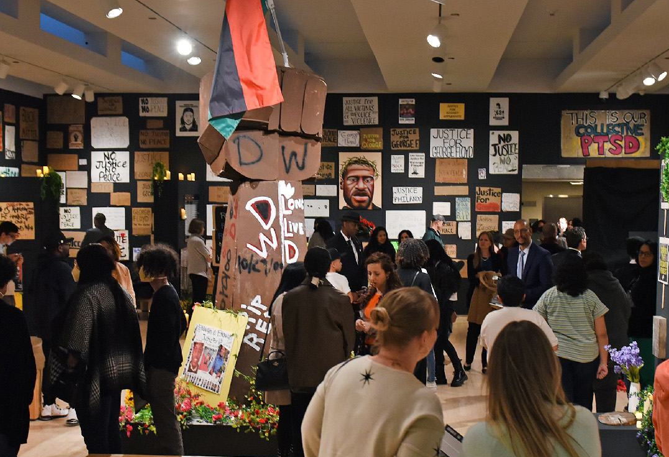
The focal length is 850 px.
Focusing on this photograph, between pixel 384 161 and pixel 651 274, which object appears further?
pixel 384 161

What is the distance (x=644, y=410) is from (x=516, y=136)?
978 centimetres

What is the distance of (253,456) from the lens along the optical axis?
5.42 metres

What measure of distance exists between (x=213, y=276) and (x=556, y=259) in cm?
506

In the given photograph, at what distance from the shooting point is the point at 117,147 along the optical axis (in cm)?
1385

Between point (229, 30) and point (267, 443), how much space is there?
2569 mm

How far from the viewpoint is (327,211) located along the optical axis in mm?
13667

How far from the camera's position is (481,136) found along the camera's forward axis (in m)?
13.6

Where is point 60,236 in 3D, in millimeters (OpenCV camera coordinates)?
(-2811, 91, 8815)

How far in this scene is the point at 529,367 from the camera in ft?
6.67

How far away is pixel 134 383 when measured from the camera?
4.78m

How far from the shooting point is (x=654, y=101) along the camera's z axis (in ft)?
43.9

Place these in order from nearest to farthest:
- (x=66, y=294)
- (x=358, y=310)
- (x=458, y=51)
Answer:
1. (x=66, y=294)
2. (x=358, y=310)
3. (x=458, y=51)

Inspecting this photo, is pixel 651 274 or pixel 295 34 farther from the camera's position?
pixel 295 34

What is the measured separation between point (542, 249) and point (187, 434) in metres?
3.76

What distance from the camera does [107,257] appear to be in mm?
4708

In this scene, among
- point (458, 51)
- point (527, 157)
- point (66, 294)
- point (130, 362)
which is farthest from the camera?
point (527, 157)

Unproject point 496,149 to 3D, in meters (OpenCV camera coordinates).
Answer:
(2.59, -1.26, 13.51)

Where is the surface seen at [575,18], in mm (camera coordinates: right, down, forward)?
(3011, -2619, 10616)

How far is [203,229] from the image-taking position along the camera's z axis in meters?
10.5

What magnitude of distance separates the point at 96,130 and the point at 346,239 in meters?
7.37

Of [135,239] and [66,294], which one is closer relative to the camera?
[66,294]

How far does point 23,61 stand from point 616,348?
7844mm
